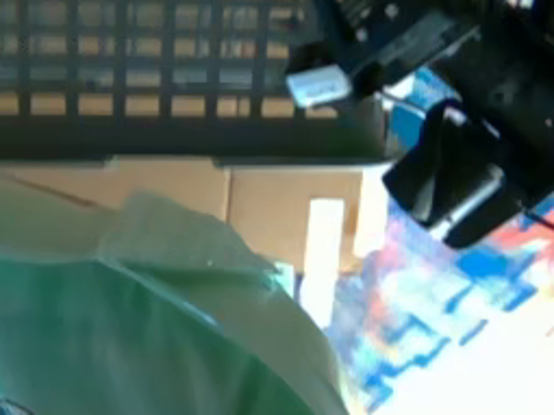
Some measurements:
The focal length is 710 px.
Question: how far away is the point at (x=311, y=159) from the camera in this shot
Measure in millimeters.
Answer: I'd say 575mm.

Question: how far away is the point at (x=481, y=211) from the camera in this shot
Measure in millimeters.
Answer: I'd say 455mm.

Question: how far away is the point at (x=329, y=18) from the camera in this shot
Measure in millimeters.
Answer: I'd say 384mm.

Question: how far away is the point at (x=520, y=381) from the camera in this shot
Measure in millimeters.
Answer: I'd say 1296mm.

